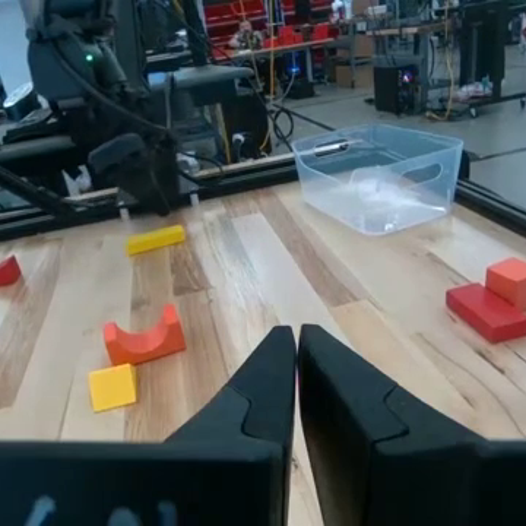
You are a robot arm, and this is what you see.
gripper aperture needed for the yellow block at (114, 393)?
Approximately 3.3 centimeters.
